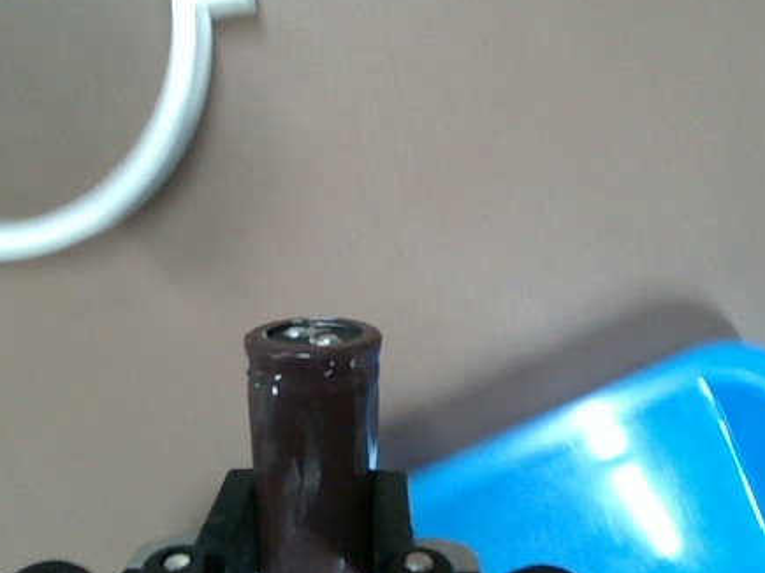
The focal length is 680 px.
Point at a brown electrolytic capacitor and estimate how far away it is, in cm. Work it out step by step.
Pixel: (313, 485)
Opposite edges: (254, 470), (375, 470)
Span in pixels = 375 - 254 = 121 px
Real span ~ 2.6 cm
Distance = focal length * real span / span in pixels = 680 * 2.6 / 121 = 14.6 cm
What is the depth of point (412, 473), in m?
0.295
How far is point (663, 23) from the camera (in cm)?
26.3
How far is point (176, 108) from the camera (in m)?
0.243
